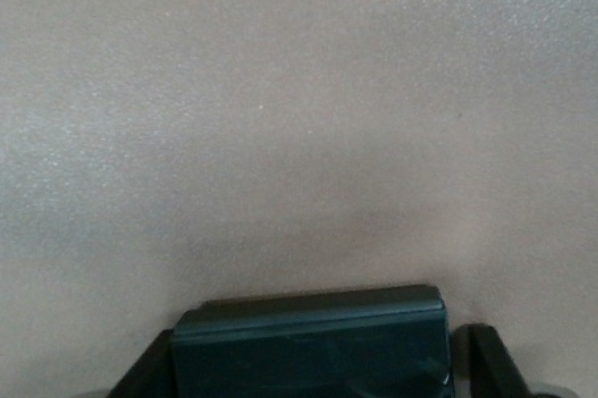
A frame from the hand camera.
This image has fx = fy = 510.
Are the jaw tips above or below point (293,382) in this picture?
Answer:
Above
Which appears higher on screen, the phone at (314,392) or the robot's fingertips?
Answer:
The robot's fingertips
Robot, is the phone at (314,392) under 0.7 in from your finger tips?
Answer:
No
